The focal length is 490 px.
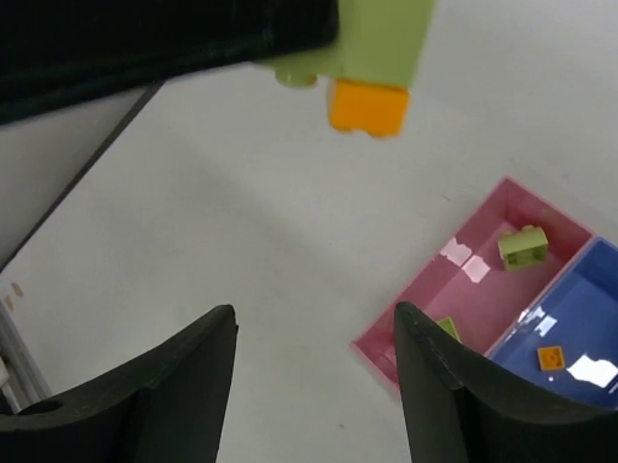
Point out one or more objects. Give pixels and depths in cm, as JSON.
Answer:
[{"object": "pink bin", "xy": [475, 284], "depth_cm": 38.7}, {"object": "orange brick", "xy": [368, 107], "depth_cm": 10.6}]

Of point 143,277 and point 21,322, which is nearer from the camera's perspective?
point 143,277

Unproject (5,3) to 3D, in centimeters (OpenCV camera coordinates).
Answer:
(-4.8, -3.6, 7.9)

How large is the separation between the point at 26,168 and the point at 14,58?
68.1 centimetres

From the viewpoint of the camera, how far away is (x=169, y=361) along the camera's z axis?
0.097m

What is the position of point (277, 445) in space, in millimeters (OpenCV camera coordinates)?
(-27, 184, 411)

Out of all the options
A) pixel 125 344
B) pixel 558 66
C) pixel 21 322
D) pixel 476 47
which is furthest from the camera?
pixel 21 322

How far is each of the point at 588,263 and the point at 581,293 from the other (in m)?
0.035

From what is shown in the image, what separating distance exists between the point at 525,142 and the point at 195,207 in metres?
0.341

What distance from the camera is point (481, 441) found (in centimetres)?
5.9

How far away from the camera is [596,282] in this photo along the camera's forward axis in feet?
1.147

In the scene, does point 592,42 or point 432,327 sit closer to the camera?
point 432,327

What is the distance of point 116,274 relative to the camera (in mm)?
552

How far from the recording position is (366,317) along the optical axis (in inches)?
16.47

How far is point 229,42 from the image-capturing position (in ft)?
0.283

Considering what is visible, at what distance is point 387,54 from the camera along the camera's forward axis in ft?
0.318

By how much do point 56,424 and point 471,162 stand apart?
41.9cm

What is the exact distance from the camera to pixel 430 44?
1.611 feet
